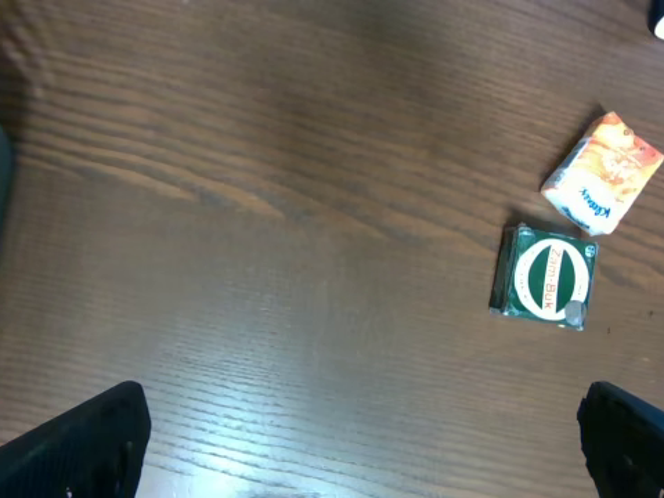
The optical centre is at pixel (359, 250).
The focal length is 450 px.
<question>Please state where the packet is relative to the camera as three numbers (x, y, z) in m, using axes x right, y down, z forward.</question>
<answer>0.173, -0.055, 0.316</answer>
